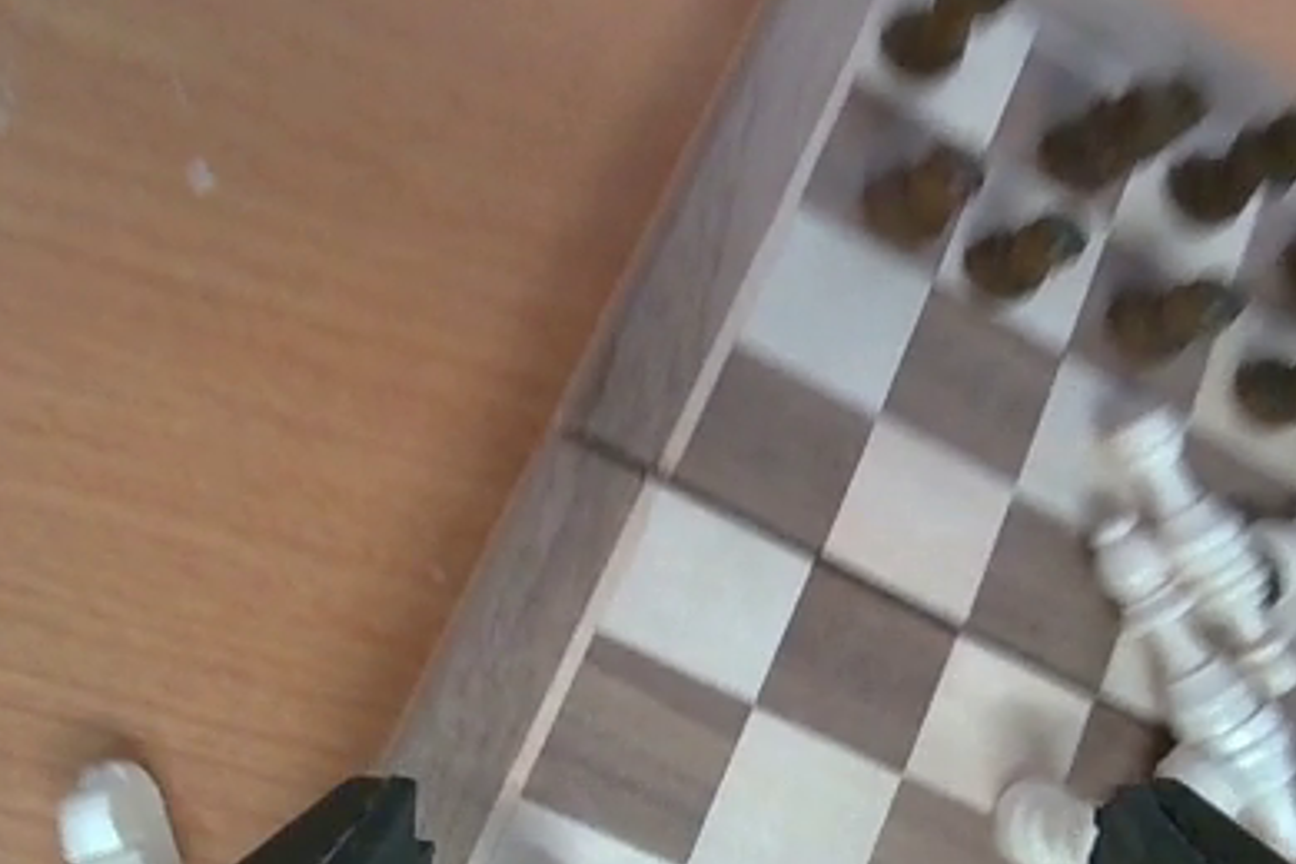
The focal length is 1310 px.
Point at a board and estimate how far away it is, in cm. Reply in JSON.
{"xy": [782, 616], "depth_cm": 23.0}
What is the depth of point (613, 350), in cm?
23.0
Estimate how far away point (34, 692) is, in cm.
21.7
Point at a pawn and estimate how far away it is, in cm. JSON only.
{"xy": [1011, 260], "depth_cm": 24.1}
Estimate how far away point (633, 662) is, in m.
0.221
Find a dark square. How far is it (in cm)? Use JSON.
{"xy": [775, 450], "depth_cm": 23.5}
